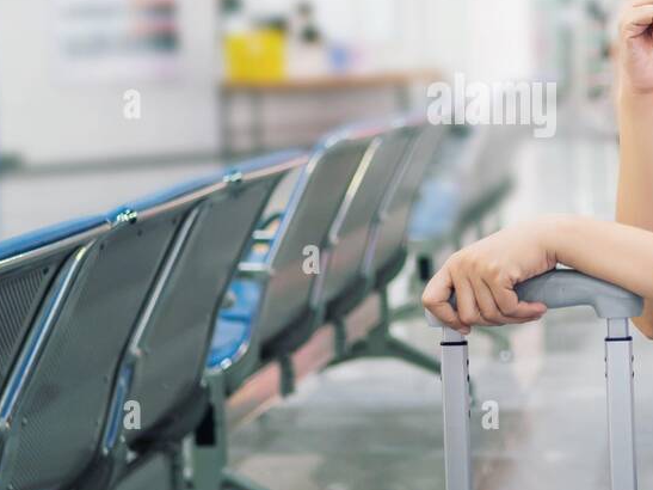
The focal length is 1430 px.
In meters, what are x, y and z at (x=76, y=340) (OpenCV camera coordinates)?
(-0.36, 0.13, 2.12)

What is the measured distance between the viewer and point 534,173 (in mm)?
10351

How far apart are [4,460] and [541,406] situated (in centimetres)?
252

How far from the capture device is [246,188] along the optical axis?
259 centimetres

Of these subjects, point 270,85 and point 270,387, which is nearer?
point 270,387

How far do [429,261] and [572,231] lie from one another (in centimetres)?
335

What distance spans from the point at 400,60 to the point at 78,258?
12.5m

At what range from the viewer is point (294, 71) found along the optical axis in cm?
1383

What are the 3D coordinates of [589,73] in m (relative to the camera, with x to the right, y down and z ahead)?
(2.66, -1.74, 14.28)

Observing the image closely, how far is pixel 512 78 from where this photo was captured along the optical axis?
13.6 meters

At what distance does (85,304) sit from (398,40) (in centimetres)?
1240

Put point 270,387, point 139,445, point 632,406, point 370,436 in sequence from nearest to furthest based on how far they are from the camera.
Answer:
point 632,406 → point 139,445 → point 270,387 → point 370,436

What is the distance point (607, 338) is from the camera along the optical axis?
1.22 meters

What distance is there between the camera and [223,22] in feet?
44.9

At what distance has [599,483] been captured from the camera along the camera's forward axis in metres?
3.52

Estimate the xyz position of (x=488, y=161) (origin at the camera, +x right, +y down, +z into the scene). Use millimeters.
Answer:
(612, -312, 5370)

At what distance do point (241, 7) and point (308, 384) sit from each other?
9.43 metres

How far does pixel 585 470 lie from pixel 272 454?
864mm

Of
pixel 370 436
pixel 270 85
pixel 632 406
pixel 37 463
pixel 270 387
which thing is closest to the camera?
pixel 632 406

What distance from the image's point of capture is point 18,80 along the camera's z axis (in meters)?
12.8

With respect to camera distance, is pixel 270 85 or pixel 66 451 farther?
pixel 270 85

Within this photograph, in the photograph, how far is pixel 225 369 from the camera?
289cm
